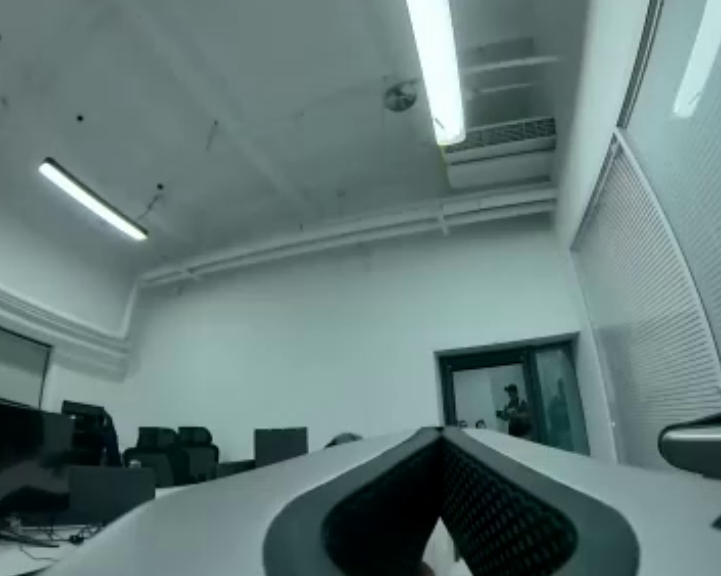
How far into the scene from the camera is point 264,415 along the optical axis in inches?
112.14

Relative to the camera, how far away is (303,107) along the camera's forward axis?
7.377 ft

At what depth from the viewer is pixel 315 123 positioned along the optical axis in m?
2.393

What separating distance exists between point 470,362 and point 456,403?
1.257 ft

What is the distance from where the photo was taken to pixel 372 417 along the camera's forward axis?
2447mm

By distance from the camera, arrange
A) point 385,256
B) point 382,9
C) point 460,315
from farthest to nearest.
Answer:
point 385,256 → point 460,315 → point 382,9

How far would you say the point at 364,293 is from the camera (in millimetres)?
2863

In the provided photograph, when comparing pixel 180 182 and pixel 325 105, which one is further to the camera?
pixel 180 182

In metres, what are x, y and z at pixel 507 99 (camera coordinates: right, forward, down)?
(1.125, 2.040, -1.551)

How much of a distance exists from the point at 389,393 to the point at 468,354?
2.479 ft

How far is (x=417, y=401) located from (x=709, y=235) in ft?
7.105

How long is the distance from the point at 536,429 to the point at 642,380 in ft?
3.815

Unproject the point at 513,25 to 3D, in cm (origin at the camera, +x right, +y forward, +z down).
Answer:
(96.1, 154.1, -184.7)

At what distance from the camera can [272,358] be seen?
9.895 ft

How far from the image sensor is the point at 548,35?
1.406 meters

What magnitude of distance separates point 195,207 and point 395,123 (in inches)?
94.48

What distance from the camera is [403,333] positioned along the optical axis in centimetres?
258.0

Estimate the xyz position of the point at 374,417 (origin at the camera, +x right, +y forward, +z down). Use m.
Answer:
(0.090, 2.439, 1.059)

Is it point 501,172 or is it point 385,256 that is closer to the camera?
point 501,172

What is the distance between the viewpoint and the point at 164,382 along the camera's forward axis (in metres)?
3.509

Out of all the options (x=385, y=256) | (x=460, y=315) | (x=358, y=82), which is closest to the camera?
(x=358, y=82)

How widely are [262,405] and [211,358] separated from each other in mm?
887
